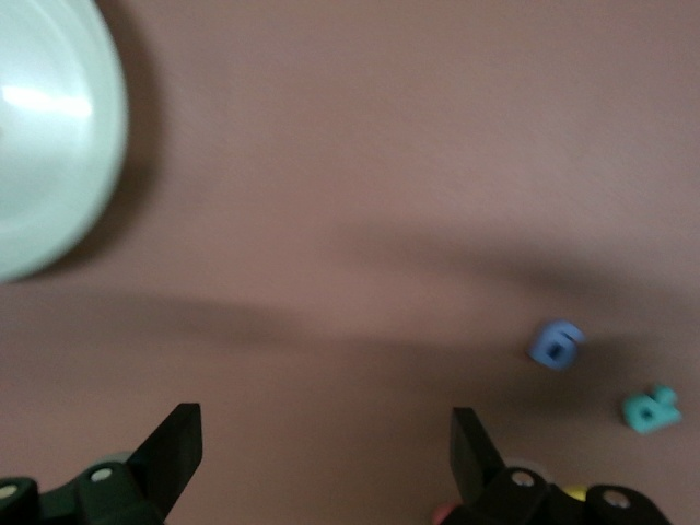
the surface at column 578, row 288 depth estimate (meters) ... 0.286
est. distance the surface at column 529, row 155 to the surface at column 457, row 201 (meters) ... 0.053
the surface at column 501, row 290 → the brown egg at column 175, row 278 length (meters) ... Brown egg not visible.
